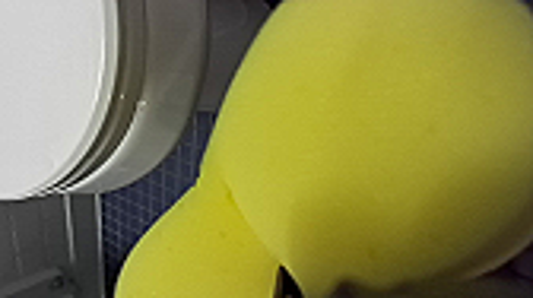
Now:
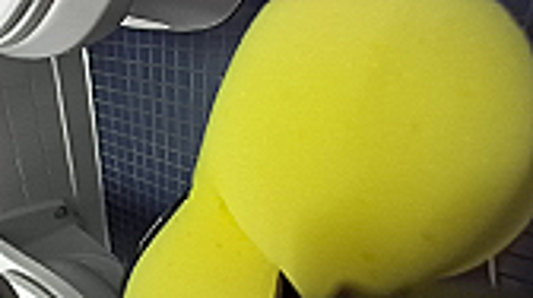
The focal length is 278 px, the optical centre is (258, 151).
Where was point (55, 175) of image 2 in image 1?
[52, 243]
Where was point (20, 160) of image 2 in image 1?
[16, 232]
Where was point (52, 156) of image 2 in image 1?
[51, 224]
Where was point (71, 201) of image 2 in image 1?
[68, 268]
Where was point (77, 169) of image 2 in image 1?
[77, 234]
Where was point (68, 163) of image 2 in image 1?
[67, 228]
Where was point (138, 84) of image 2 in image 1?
hidden
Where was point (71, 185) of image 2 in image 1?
[68, 251]
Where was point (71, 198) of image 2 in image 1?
[67, 264]
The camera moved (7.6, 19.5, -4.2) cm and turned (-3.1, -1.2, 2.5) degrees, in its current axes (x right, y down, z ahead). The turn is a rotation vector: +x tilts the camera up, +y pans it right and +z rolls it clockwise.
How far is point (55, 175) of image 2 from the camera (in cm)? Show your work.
Same point in image 1: (52, 243)
Lens distortion: small
With the camera's turn undone = (52, 243) rotated by (3.1, 1.2, -2.5) degrees = (68, 234)
Shift in y = 234 - 175 = 59 px
Pixels from centre = 234 - 151 = 83 px
Depth = (focal length × move down - pixels from centre × move ahead) / shift = (278 × 19.5 - 83 × (-4.2)) / 59 = (5421 - (-348.6)) / 59 = 5769.6 / 59 = 97.8 cm
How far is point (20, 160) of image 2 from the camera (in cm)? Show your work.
Same point in image 1: (16, 232)
Lens distortion: small
With the camera's turn undone = (16, 232) rotated by (3.1, 1.2, -2.5) degrees = (33, 225)
Shift in y = 225 - 160 = 65 px
Pixels from centre = 225 - 151 = 74 px
Depth = (focal length × move down - pixels from centre × move ahead) / shift = (278 × 19.5 - 74 × (-4.2)) / 65 = (5421 - (-310.8)) / 65 = 5731.8 / 65 = 88.2 cm
